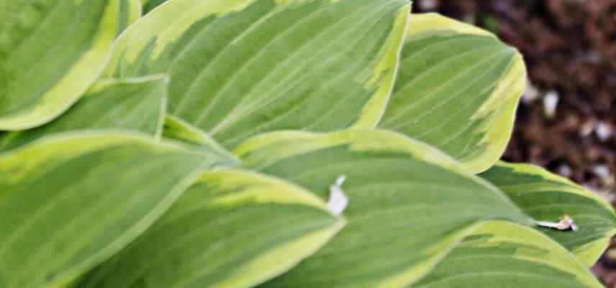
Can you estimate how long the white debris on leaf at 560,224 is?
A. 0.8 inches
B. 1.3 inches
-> A
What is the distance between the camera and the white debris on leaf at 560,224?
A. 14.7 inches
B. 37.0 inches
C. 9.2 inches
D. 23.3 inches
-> D
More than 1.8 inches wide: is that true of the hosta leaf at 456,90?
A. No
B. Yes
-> B
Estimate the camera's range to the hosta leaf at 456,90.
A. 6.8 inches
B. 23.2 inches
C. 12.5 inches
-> B
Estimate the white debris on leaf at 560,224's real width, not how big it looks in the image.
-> 0.3 inches
